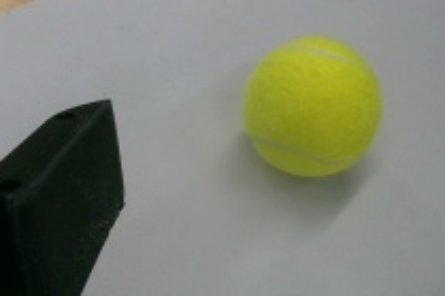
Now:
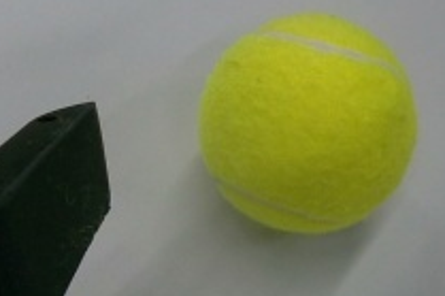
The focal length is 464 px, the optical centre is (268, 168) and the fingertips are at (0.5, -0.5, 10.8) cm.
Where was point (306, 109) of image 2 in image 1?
[311, 86]
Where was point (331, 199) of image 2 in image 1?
[327, 142]
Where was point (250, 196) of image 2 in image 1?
[276, 144]
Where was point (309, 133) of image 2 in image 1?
[313, 99]
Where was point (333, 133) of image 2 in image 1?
[327, 99]
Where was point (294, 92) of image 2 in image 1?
[305, 77]
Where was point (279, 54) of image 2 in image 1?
[295, 56]
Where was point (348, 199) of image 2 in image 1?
[337, 143]
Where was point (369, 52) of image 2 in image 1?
[349, 56]
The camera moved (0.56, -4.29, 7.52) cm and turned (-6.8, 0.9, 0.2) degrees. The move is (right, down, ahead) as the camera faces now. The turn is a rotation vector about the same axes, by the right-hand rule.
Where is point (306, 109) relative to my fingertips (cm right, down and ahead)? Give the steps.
Match in image 1: (311, 86)
Lens distortion: small
Without the rotation = (311, 86) rotated by (6.8, -0.9, -0.2) degrees = (304, 28)
Parallax in y = 28 − 109 = -81 px
Pixels from centre = 28 − 168 = -140 px
Depth = (focal length × move down − pixels from centre × move ahead) ÷ parallax = (464 × (-4.29) − (-140) × 7.52) ÷ (-81) = (-1990.56 − (-1052.8)) ÷ (-81) = -937.76 ÷ (-81) = 11.6 cm
Right of the camera = (x − centre x) × depth ÷ focal length = (306 − 268) × 11.6 ÷ 464 = 1.0 cm
Down from the camera = (y − centre y) × depth ÷ focal length = (109 − 168) × 11.6 ÷ 464 = -1.5 cm
From the fingertips = (right, down, depth) − fingertips = (1.0, -1.5, 11.6) − (0.5, -0.5, 10.8) = (0.5, -1.0, 0.8) cm
Would closing now pinch that exact spot? maybe
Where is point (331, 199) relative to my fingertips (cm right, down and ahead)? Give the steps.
Match in image 1: (327, 142)
Lens distortion: small
Without the rotation = (327, 142) rotated by (6.8, -0.9, -0.2) degrees = (320, 86)
Parallax in y = 86 − 199 = -113 px
Pixels from centre = 86 − 168 = -82 px
Depth = (focal length × move down − pixels from centre × move ahead) ÷ parallax = (464 × (-4.29) − (-82) × 7.52) ÷ (-113) = (-1990.56 − (-616.64)) ÷ (-113) = -1373.92 ÷ (-113) = 12.2 cm
Right of the camera = (x − centre x) × depth ÷ focal length = (331 − 268) × 12.2 ÷ 464 = 1.7 cm
Down from the camera = (y − centre y) × depth ÷ focal length = (199 − 168) × 12.2 ÷ 464 = 0.8 cm
From the fingertips = (right, down, depth) − fingertips = (1.7, 0.8, 12.2) − (0.5, -0.5, 10.8) = (1.2, 1.3, 1.4) cm
Would closing now pinch that exact spot? maybe
